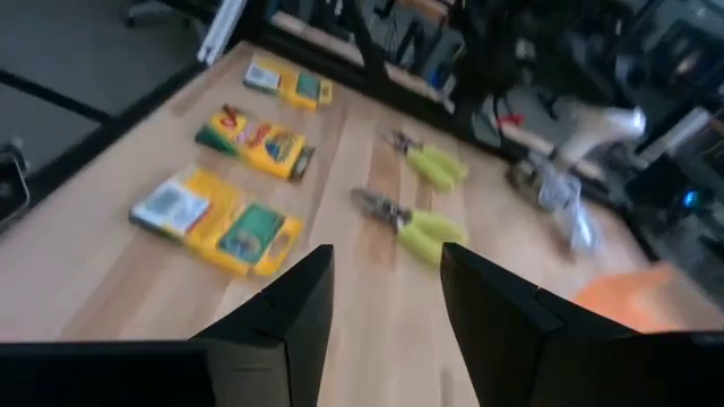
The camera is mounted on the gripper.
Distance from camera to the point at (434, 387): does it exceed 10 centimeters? yes
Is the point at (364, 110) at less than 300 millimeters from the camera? no
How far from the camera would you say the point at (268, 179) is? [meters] 0.364 meters
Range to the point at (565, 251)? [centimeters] 50.0 centimeters
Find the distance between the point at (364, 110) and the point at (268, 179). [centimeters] 24.0 centimeters
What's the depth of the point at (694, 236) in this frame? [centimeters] 295.7 centimeters
